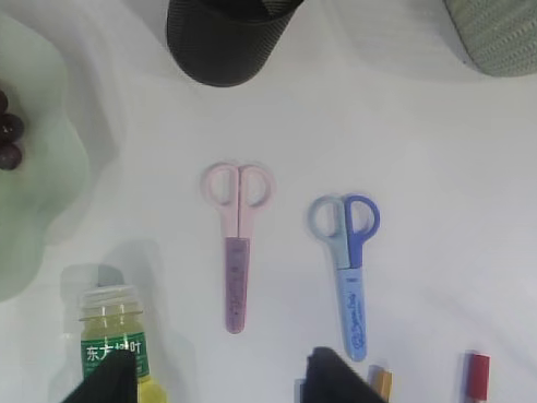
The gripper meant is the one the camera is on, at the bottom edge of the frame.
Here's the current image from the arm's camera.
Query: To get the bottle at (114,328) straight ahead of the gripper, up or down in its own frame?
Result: down
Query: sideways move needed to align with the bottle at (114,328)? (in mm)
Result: 63 mm to the left
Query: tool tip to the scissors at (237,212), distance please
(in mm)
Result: 278 mm
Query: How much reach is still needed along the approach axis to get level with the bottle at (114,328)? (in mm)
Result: 185 mm
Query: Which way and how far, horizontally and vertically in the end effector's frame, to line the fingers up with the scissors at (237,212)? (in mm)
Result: 14 mm to the right, 46 mm down
